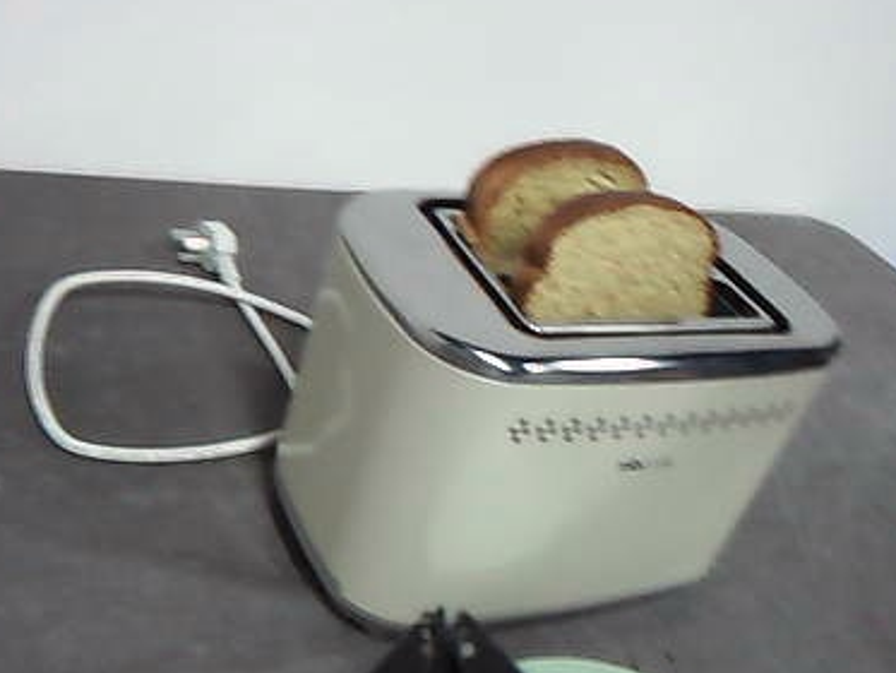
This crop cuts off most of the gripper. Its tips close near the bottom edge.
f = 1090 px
| gripper advance to level with the bread @ <620, 260> (cm) | 36.9 |
| the bread @ <620, 260> lateral side vs the fingertips | right |
